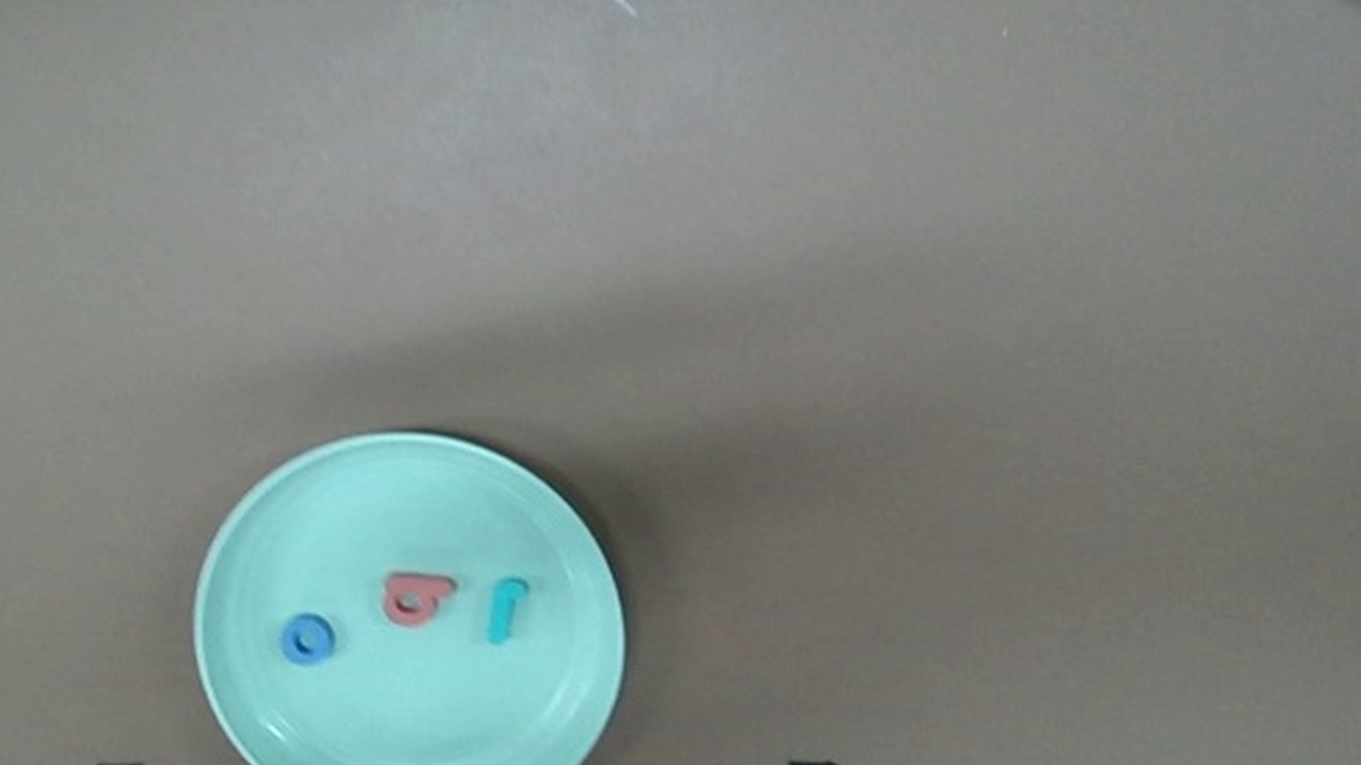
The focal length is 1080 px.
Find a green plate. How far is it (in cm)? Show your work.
Pixel: (408, 708)
Opposite edges: (198, 634), (622, 634)
Span in pixels = 622 − 198 = 424 px
Actual span ≈ 19.8 cm
Distance = focal length × actual span ÷ span in pixels = 1080 × 19.8 ÷ 424 = 50.4 cm
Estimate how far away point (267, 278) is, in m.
0.495
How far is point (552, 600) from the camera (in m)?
0.514
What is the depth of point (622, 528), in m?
0.512
